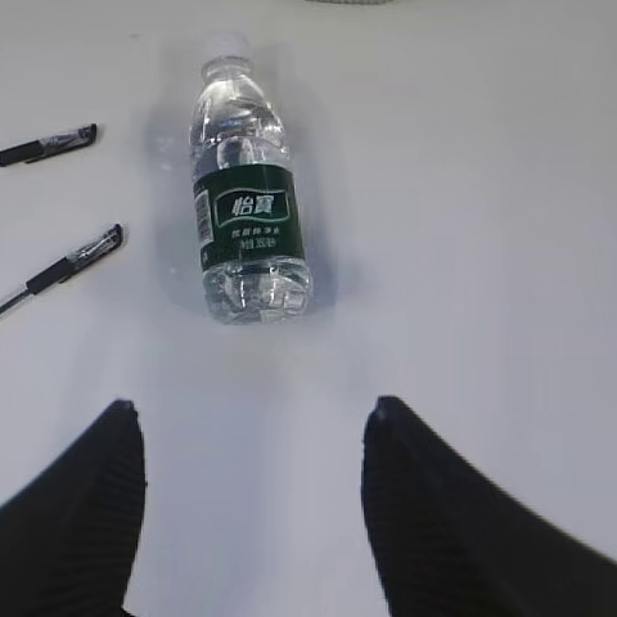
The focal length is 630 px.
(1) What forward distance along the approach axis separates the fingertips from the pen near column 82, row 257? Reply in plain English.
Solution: 27.3 cm ahead.
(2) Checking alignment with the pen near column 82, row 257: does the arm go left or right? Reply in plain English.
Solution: I'm going with left.
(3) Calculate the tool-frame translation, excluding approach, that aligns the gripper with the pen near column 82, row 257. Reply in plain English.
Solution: You'd move 10.0 cm left and 7.6 cm down.
